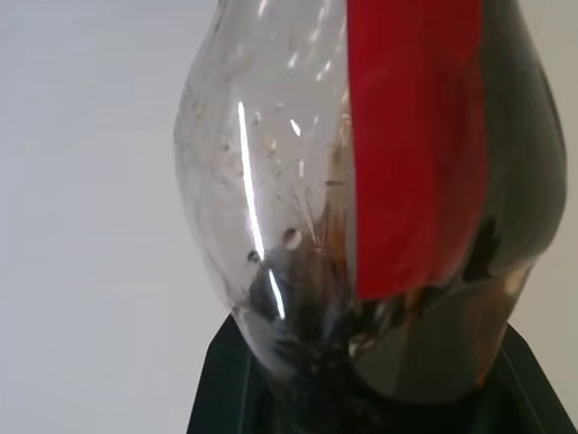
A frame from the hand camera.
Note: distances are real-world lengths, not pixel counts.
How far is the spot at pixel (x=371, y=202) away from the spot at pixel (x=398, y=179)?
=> 0.017 meters.
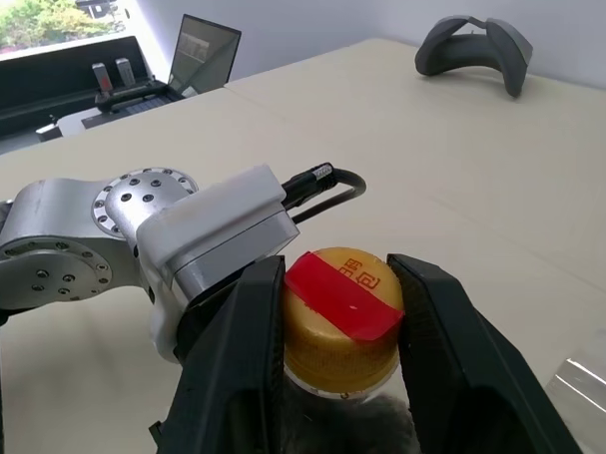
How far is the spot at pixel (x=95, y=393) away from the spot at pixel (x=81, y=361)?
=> 0.031 meters.
